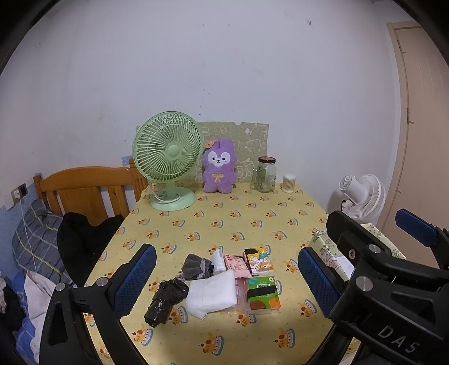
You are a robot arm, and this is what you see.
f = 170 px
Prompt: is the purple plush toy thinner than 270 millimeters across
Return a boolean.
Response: True

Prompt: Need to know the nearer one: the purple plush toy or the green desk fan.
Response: green desk fan

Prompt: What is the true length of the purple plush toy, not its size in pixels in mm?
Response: 224

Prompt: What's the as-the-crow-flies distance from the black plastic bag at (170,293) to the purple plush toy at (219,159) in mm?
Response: 532

